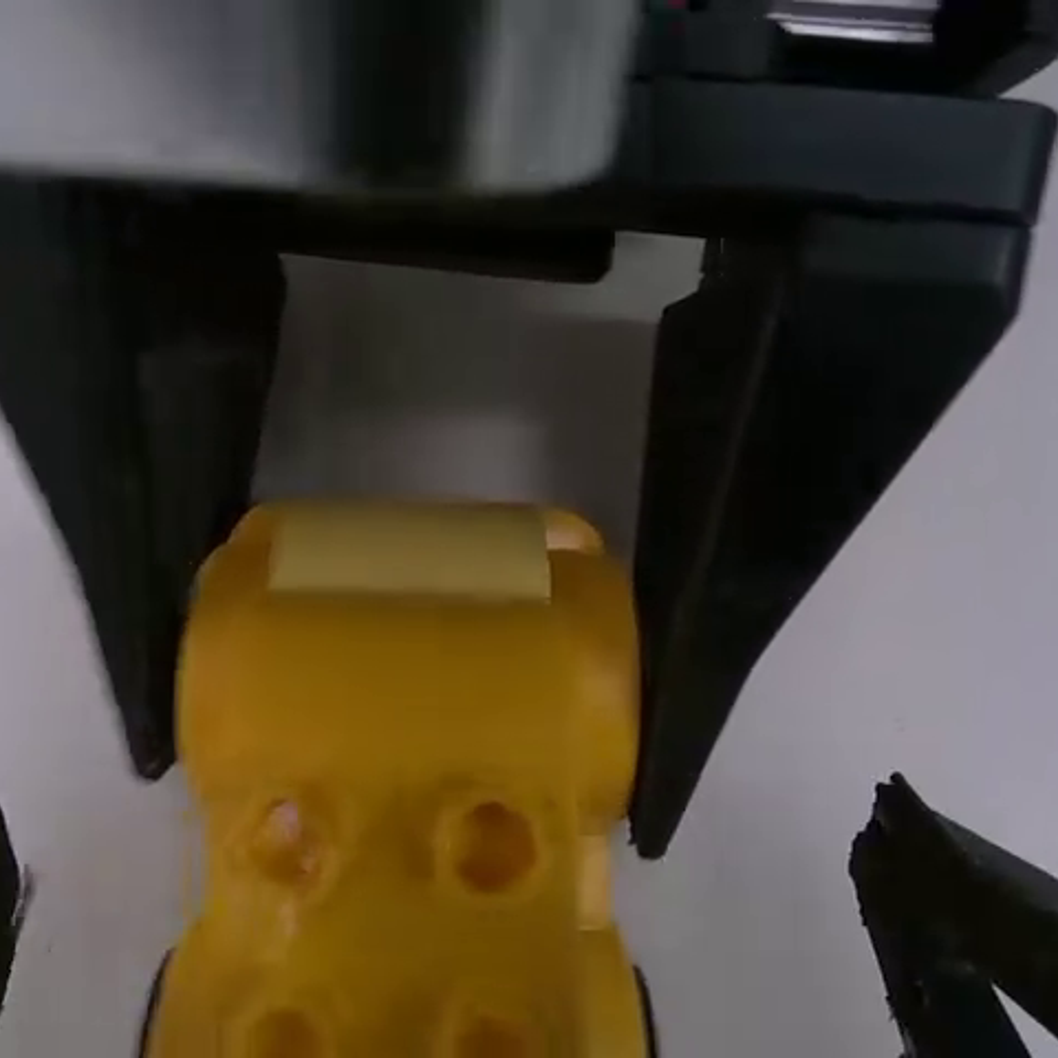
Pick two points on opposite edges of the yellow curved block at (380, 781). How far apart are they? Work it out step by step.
Real size: about 4.9 cm
Endpoints: (190, 781), (631, 781)
Apparent size = 631 - 190 = 441 px
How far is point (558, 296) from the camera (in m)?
0.15
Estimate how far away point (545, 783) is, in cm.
8.3
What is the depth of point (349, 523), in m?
0.10
